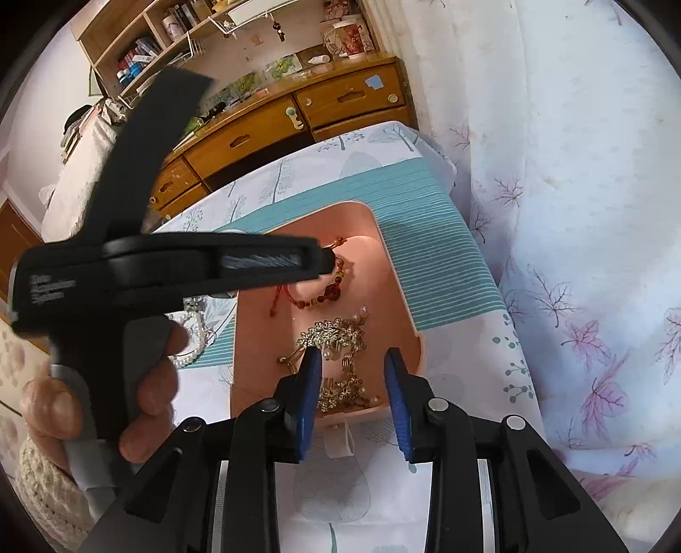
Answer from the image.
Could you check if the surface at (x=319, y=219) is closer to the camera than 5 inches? Nope
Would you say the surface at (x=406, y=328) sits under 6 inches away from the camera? Nope
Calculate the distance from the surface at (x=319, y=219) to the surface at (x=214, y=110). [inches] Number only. 48.7
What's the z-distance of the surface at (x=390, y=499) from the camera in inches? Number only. 5.0
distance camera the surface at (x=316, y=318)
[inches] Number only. 8.4
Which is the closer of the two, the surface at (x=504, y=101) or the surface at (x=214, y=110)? surface at (x=504, y=101)
